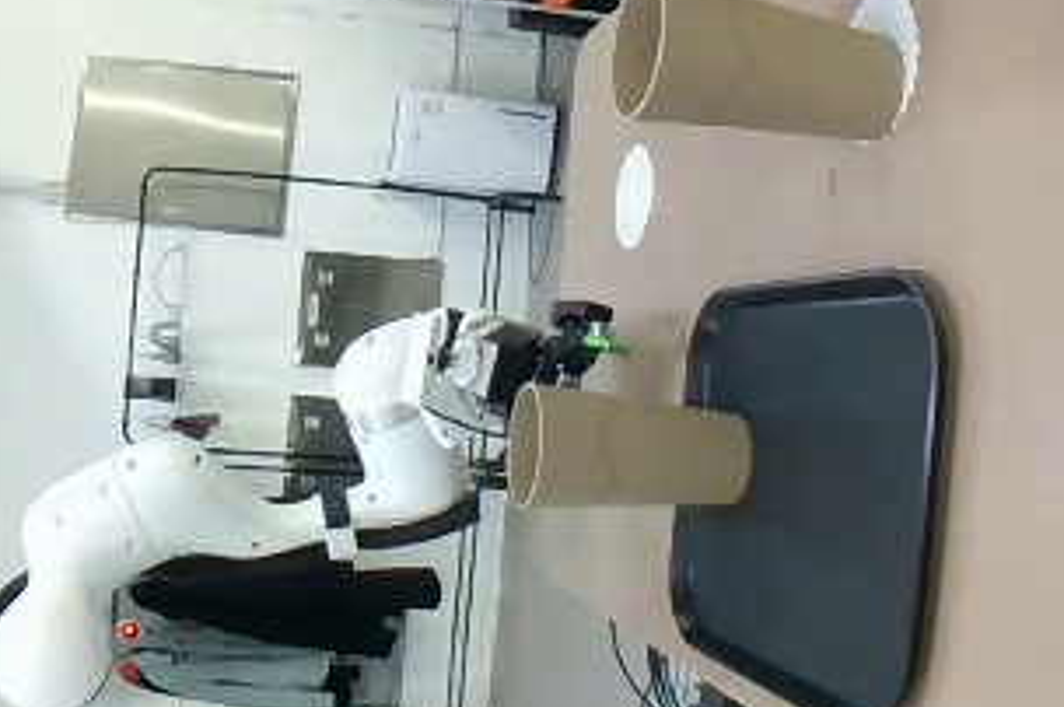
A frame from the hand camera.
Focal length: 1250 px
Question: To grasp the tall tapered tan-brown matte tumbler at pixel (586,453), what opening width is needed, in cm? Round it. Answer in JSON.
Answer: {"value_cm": 7}

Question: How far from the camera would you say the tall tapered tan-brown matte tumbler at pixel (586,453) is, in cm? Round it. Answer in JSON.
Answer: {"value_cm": 82}

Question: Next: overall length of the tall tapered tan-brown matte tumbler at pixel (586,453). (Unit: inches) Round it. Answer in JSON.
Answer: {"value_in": 7}

